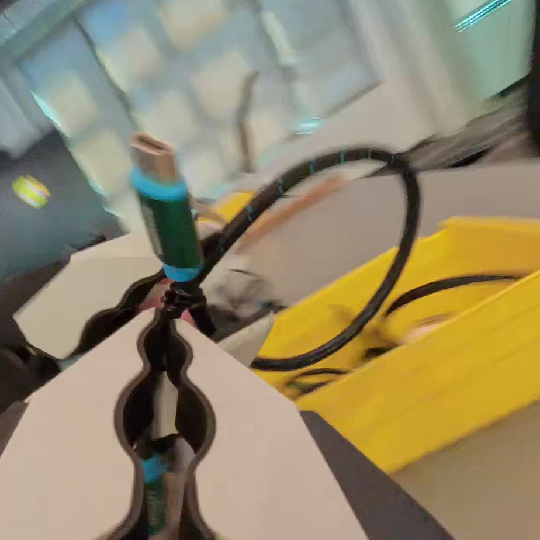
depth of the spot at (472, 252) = 0.540 metres
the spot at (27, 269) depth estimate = 3.398 metres
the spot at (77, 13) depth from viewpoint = 4.657 metres
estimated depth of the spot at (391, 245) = 0.938 metres
